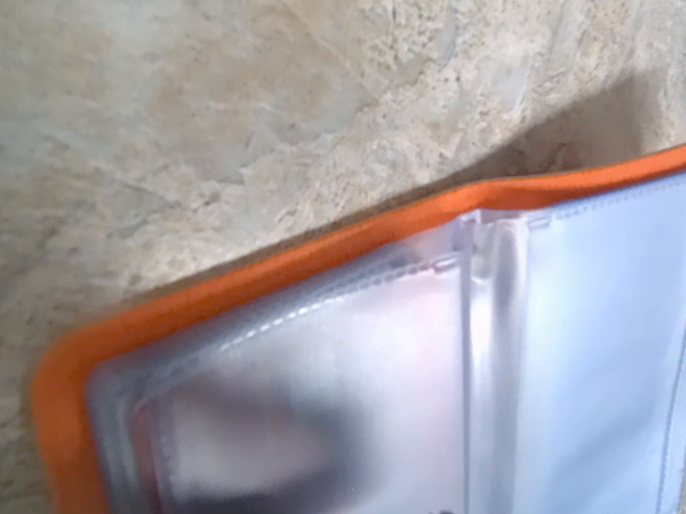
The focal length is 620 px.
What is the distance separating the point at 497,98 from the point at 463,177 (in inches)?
0.61

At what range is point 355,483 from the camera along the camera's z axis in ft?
0.350

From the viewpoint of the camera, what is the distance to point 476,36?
0.352ft

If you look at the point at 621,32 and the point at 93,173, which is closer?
the point at 93,173

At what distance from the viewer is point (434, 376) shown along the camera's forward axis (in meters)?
0.112

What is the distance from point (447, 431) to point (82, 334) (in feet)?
0.221

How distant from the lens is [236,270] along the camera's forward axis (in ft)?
0.299

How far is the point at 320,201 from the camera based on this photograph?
0.319ft

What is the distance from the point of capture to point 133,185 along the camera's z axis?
78 mm

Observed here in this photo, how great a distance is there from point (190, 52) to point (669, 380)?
0.134 m

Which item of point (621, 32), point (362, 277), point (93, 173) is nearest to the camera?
point (93, 173)

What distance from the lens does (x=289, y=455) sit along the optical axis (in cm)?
9.8

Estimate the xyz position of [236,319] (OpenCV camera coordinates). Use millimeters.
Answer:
(-15, 8, 89)

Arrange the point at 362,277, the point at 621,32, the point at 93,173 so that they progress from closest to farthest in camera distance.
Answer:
the point at 93,173 → the point at 362,277 → the point at 621,32

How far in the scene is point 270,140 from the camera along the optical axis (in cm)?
8.8

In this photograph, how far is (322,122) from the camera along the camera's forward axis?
93 millimetres

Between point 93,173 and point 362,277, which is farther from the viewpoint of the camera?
point 362,277

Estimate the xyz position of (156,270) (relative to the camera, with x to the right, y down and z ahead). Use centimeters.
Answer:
(-2.5, 0.1, 8.4)

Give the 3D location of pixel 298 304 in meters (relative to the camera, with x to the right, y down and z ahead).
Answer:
(-0.007, 0.006, 0.093)

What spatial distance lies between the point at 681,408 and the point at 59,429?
0.472 feet

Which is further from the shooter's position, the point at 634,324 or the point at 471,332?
the point at 634,324

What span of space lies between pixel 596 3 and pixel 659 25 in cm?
3.0

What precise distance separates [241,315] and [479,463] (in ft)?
0.206
